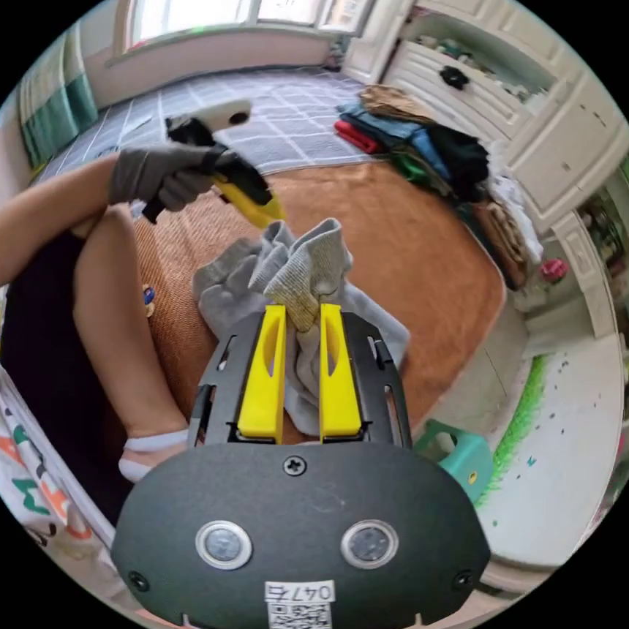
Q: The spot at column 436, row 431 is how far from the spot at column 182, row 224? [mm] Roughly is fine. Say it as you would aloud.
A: One thousand one hundred eighty-one millimetres
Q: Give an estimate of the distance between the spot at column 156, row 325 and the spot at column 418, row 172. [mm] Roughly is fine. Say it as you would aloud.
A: Eight hundred nineteen millimetres
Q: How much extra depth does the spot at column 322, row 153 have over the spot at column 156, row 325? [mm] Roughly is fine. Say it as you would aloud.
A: Two hundred fifty-four millimetres
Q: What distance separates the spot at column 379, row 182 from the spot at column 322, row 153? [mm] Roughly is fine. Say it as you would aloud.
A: Two hundred two millimetres
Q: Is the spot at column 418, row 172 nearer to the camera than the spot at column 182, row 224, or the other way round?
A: The spot at column 182, row 224
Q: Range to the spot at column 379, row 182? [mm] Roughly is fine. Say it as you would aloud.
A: Five hundred thirty millimetres
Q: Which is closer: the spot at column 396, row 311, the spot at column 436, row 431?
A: The spot at column 396, row 311
